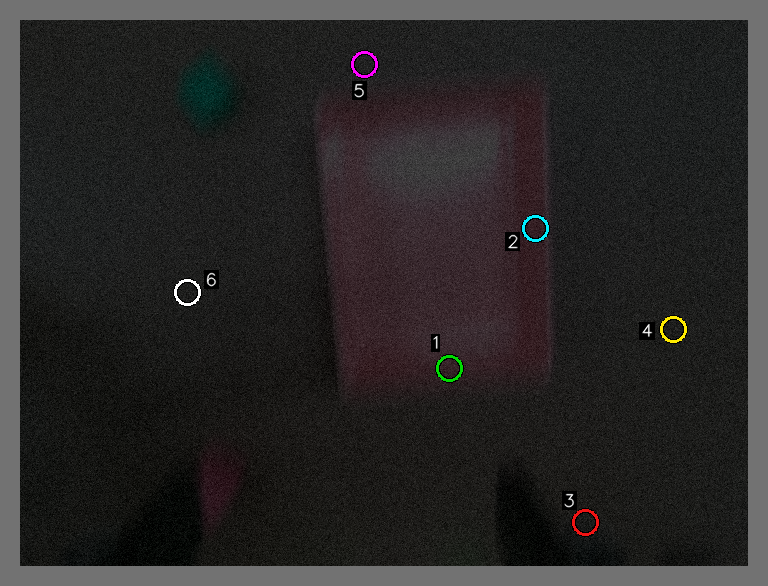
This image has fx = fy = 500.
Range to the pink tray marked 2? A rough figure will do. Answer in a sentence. It's roughly 57 cm from the lens.
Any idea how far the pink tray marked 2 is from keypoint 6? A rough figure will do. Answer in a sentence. It's about 44 cm.
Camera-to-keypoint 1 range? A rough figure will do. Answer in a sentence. The depth is 61 cm.
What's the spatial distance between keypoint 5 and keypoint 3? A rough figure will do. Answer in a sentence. The distance is about 69 cm.
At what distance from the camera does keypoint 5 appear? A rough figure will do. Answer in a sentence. The depth is 59 cm.
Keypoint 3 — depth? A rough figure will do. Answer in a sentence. That's 71 cm.
